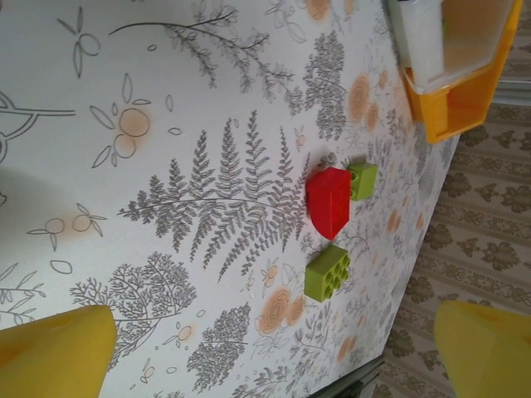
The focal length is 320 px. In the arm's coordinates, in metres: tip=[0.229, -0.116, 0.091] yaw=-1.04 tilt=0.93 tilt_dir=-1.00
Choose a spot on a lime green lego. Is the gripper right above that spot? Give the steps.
Lime green lego: at (327, 271)
Spot straight below the gripper: (126, 237)
Offset right in the image ≈ 0.157 m
Offset up in the image ≈ -0.104 m
Image right, in the arm's axes = (cos(yaw), sin(yaw)) = (cos(-1.04), sin(-1.04)) = (0.506, -0.862)
Image up, in the arm's axes = (-sin(yaw), cos(yaw)) = (0.862, 0.506)
Move = offset right · image right + offset up · image up = 0.157 · (0.506, -0.862) + (-0.104) · (0.862, 0.506) = (-0.010, -0.188) m
New position = tip + move = (0.229, -0.116) + (-0.010, -0.188) = (0.219, -0.304) m
Distance to move = √((-0.010)² + (-0.188)²) = 0.188 m
Lined up (within 0.02 m)? 0.188 ≥ 0.02, so no
